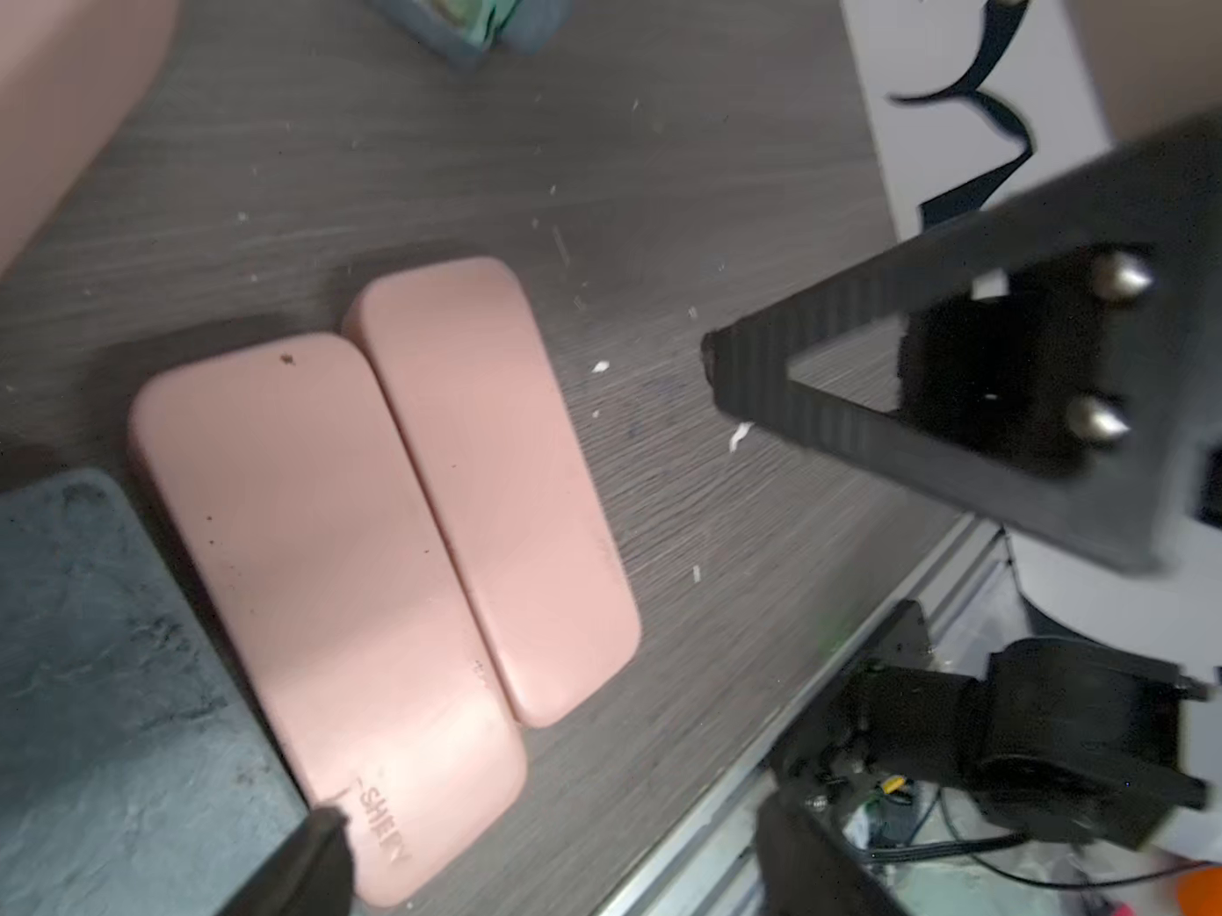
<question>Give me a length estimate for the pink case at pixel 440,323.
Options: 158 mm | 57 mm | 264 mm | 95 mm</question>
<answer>158 mm</answer>
